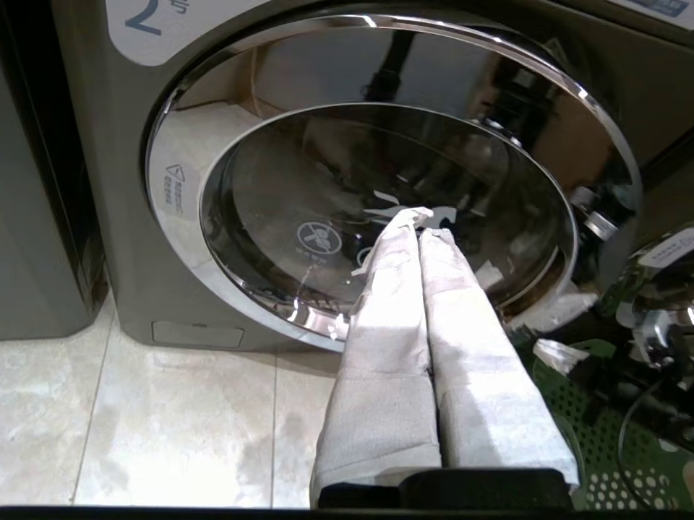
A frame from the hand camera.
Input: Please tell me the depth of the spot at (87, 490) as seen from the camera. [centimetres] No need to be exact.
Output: 87
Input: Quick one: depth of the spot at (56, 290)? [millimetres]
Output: 709
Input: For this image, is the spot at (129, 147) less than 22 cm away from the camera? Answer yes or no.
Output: no
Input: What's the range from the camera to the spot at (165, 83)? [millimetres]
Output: 417
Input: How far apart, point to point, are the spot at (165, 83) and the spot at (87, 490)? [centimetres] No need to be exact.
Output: 80
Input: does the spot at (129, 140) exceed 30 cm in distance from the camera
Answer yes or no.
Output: yes
